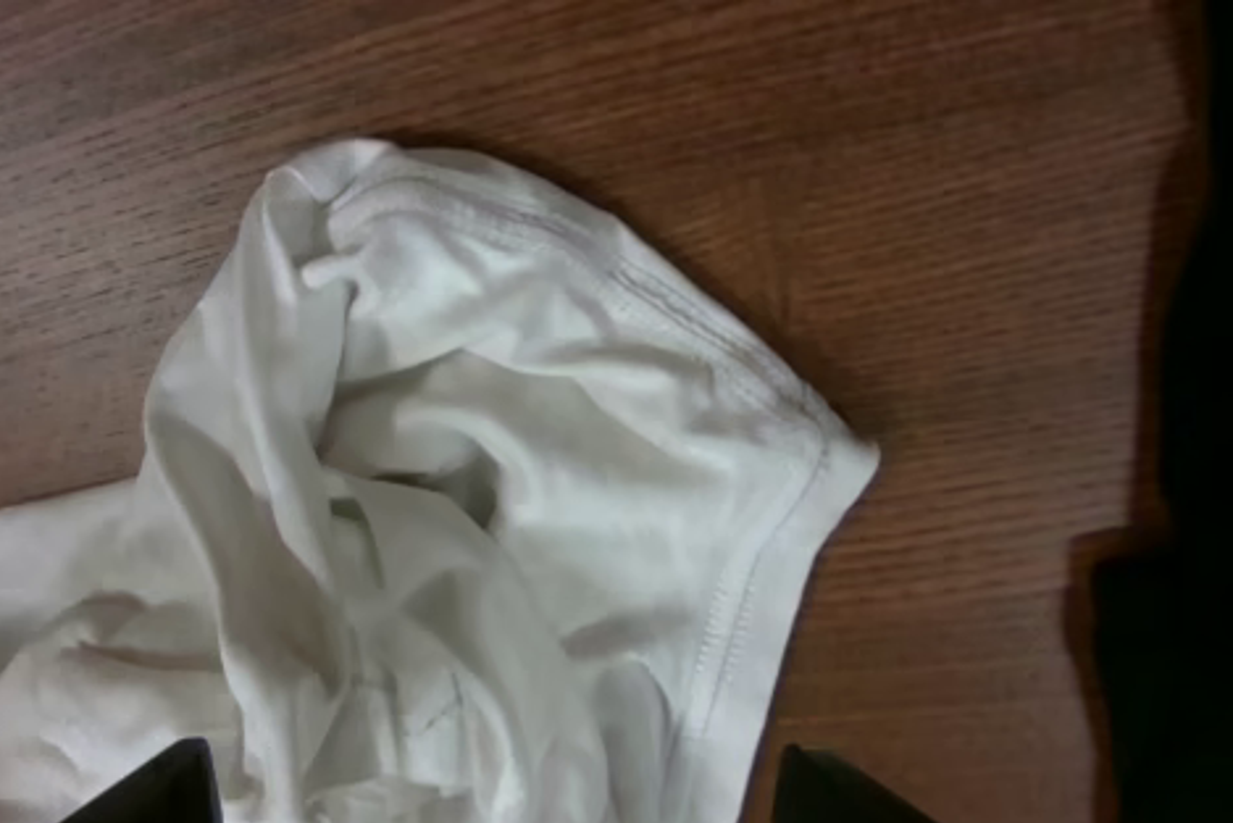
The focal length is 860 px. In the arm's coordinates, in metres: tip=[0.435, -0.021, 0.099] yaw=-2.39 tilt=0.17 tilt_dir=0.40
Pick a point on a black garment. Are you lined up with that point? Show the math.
Black garment: at (1226, 613)
Spot straight below the gripper: (586, 478)
Gap right in the picture ≈ 0.135 m
Gap up in the picture ≈ -0.024 m
Picture right, in the arm's axes = (cos(yaw), sin(yaw)) = (cos(-2.39), sin(-2.39)) = (-0.731, -0.683)
Picture up, in the arm's axes = (-sin(yaw), cos(yaw)) = (0.683, -0.731)
Move = gap right × picture right + gap up × picture up = 0.135 × (-0.731, -0.683) + (-0.024) × (0.683, -0.731) = (-0.115, -0.075) m
Target = tip + move = (0.435, -0.021) + (-0.115, -0.075) = (0.320, -0.096) m
Distance to move = √((-0.115)² + (-0.075)²) = 0.137 m
Lined up (within 0.02 m)? 0.137 ≥ 0.02, so no
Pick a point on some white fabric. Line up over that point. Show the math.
White fabric: at (432, 579)
Spot straight below the gripper: (586, 478)
Gap right in the picture ≈ -0.031 m
Gap up in the picture ≈ -0.022 m
Picture right, in the arm's axes = (cos(yaw), sin(yaw)) = (cos(-2.39), sin(-2.39)) = (-0.731, -0.683)
Picture up, in the arm's axes = (-sin(yaw), cos(yaw)) = (0.683, -0.731)
Move = gap right × picture right + gap up × picture up = -0.031 × (-0.731, -0.683) + (-0.022) × (0.683, -0.731) = (0.008, 0.037) m
Target = tip + move = (0.435, -0.021) + (0.008, 0.037) = (0.443, 0.016) m
Distance to move = √(0.008² + 0.037²) = 0.038 m
Already lined up (within 0.02 m)? 0.038 ≥ 0.02, so no
